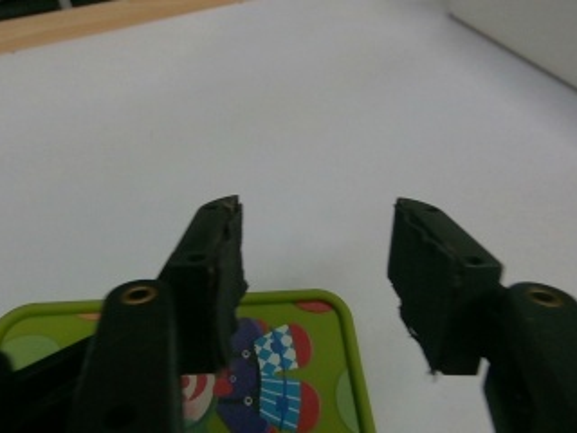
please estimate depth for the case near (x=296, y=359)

6.3 in.

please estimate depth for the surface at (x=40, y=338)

6.2 in.

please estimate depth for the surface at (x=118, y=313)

2.6 in.

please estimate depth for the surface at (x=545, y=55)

12.9 in.

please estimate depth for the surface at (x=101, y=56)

11.8 in.

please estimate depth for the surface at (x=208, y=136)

10.0 in.

